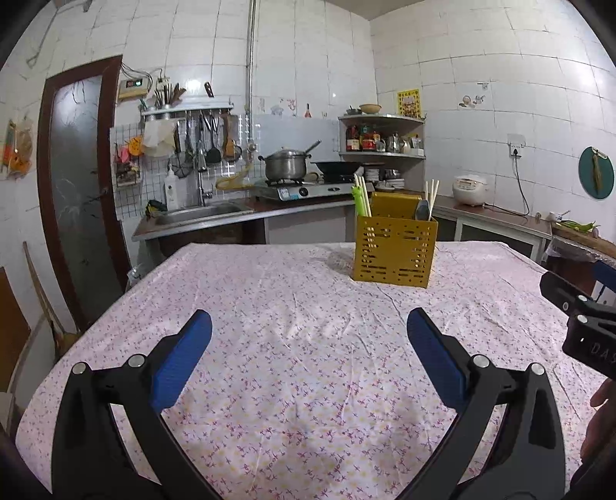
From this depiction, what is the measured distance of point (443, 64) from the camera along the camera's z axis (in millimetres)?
1307

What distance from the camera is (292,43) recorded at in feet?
4.60

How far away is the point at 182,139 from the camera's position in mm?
1229

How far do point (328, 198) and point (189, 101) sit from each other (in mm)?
1100

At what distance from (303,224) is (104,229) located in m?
1.28

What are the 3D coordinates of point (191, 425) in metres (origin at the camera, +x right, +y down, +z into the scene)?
(-0.113, 0.176, 0.161)

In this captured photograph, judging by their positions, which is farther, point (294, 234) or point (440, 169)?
point (440, 169)

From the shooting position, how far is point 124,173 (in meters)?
0.98

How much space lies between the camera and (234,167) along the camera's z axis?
1.47 m

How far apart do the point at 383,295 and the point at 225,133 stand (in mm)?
1407

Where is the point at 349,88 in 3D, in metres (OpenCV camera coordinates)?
(0.374, -1.432, 1.807)

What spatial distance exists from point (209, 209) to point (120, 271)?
0.81 meters

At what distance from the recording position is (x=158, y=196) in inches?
49.81

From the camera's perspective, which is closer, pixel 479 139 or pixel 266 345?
pixel 266 345

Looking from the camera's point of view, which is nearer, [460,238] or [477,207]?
[460,238]

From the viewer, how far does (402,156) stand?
1.71m

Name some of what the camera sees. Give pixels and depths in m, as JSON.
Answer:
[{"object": "table", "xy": [269, 346], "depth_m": 0.288}]

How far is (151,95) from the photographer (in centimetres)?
100.8
